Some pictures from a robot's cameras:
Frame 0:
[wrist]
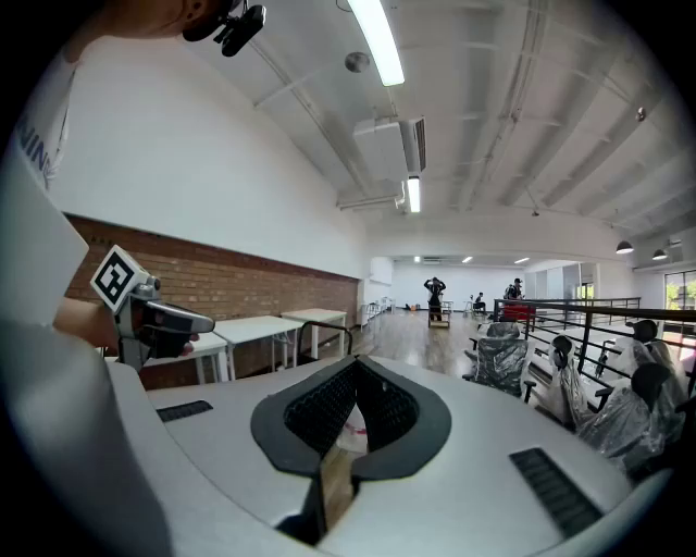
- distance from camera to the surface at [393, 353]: 9 ft
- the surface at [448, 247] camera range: 13 ft
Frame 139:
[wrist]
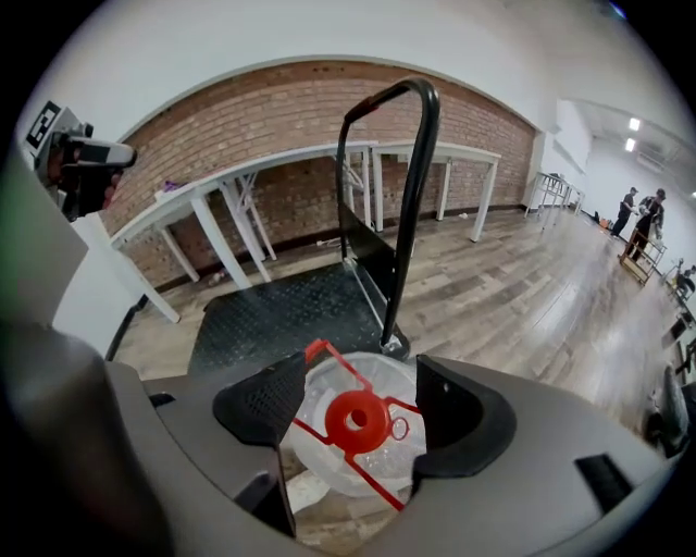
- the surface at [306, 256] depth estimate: 4 ft
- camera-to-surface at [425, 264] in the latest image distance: 4 ft
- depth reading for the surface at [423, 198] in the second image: 5 ft
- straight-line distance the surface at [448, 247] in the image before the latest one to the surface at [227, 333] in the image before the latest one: 15 ft
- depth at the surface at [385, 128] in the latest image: 3 ft
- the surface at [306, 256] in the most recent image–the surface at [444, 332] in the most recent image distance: 4 ft
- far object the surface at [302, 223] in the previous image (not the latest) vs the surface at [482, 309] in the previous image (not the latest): the surface at [482, 309] in the previous image (not the latest)
